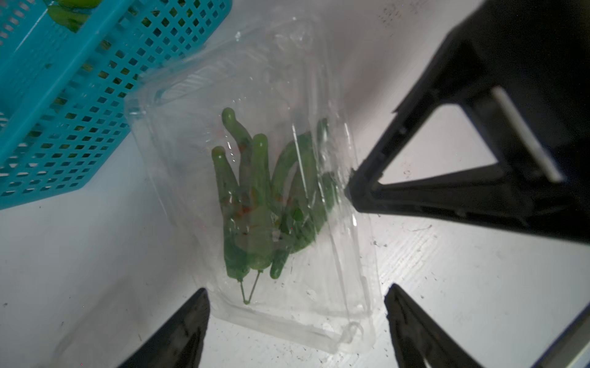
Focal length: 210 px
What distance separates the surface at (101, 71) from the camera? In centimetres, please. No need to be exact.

The camera is 16 cm from the surface at (101, 71).

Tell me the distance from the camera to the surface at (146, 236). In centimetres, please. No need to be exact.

Roughly 23 cm from the viewpoint.

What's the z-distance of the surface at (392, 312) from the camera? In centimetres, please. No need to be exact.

I'd say 9 cm.

